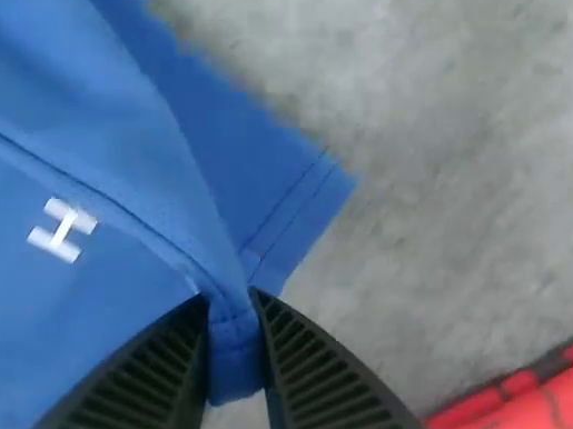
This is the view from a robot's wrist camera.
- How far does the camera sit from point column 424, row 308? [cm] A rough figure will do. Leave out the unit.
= 23
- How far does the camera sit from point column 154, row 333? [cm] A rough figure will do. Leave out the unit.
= 11
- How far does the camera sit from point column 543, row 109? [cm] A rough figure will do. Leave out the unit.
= 23
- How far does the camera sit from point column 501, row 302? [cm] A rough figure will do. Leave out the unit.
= 24
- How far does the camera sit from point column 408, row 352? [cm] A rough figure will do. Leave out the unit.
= 23
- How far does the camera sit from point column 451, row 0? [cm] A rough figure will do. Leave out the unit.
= 21
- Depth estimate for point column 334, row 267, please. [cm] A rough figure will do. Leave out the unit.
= 22
